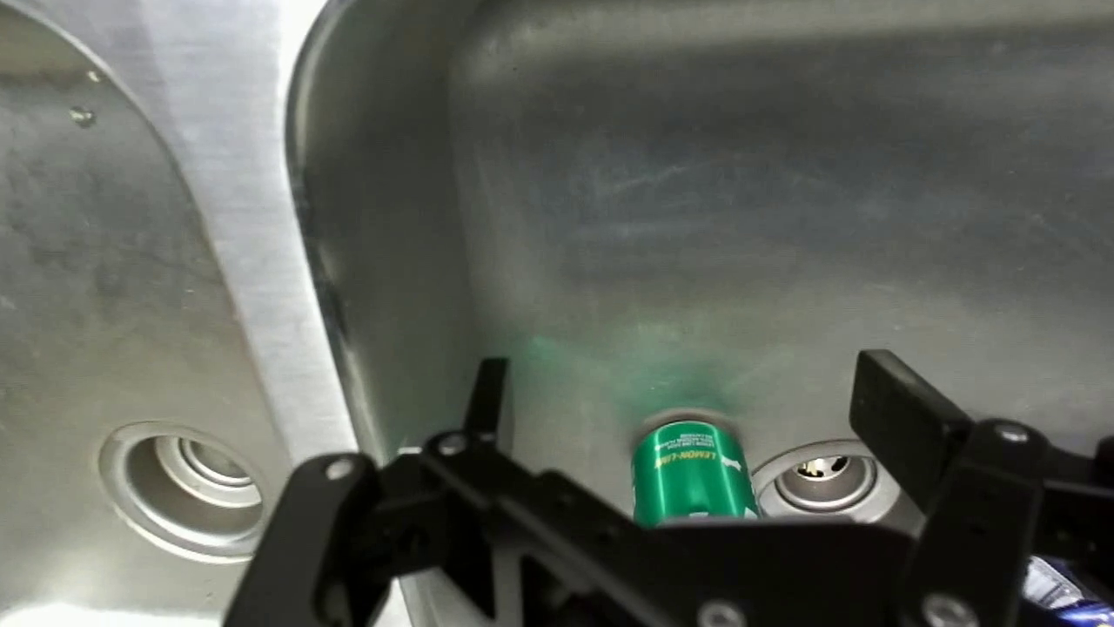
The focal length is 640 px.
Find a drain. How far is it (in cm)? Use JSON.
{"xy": [179, 484], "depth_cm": 41.5}
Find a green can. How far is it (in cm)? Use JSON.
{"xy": [690, 471], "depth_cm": 29.1}
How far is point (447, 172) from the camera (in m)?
0.222
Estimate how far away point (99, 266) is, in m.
0.303
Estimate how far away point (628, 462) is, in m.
0.330
